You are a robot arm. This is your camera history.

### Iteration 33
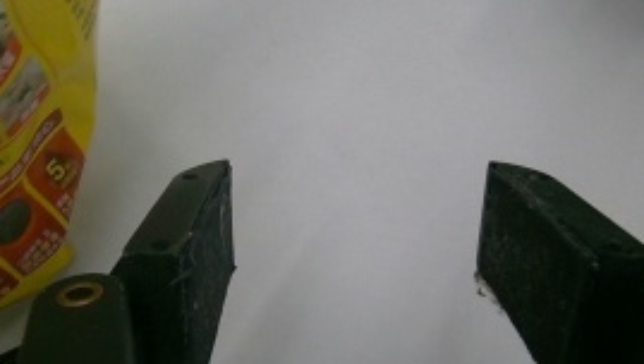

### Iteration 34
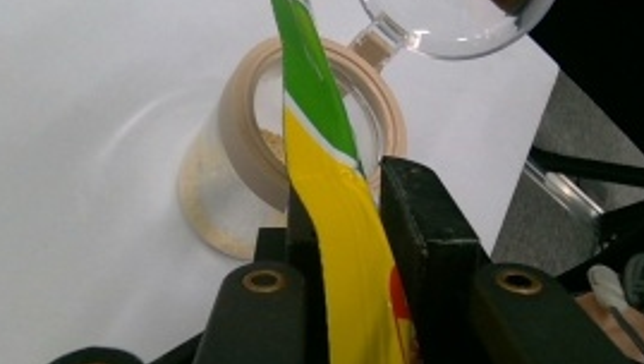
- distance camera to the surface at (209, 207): 27 centimetres
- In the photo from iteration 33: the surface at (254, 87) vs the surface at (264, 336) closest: The surface at (264, 336)
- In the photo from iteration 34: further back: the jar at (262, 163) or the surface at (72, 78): The surface at (72, 78)
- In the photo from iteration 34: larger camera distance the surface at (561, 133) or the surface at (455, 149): The surface at (561, 133)
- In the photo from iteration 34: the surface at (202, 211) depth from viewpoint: 27 centimetres
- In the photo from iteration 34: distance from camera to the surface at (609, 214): 148 centimetres
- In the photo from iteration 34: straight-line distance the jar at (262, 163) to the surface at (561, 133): 154 centimetres
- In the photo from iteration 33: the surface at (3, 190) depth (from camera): 12 centimetres
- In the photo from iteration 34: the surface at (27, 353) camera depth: 22 centimetres
